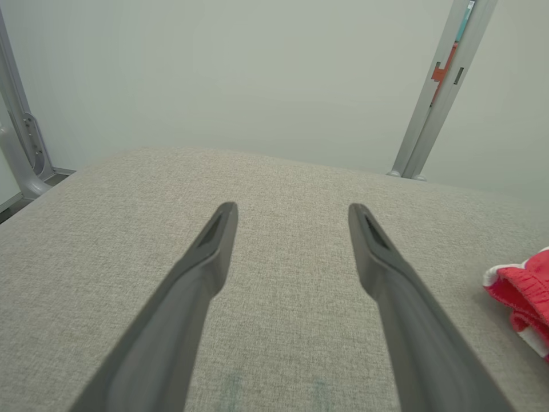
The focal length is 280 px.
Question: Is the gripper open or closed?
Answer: The gripper is open.

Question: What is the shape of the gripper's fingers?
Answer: Long and tapered

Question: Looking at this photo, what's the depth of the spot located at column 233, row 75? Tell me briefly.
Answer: 62.9 centimeters or so.

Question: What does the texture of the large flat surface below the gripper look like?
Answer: Fine, speckled, woven-looking

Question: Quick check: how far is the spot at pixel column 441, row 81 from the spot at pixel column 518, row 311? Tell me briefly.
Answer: 54.9 centimeters or so.

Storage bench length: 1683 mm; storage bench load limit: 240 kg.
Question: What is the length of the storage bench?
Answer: 1683 mm

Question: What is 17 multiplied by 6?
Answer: 17 multiplied by 6 is 102.

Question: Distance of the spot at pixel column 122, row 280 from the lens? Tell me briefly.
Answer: Maybe 21.0 centimeters.

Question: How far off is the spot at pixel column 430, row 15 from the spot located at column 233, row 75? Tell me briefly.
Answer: Best guess: 42.3 centimeters.

